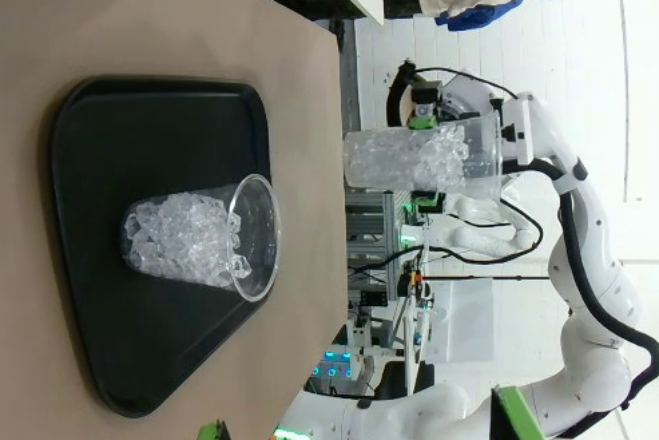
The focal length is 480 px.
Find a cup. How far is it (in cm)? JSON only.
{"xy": [214, 237], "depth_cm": 32.0}
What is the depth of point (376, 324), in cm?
264.6
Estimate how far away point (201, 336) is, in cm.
47.6
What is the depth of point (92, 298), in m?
0.319
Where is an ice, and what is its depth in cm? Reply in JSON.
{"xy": [179, 233], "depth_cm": 32.0}
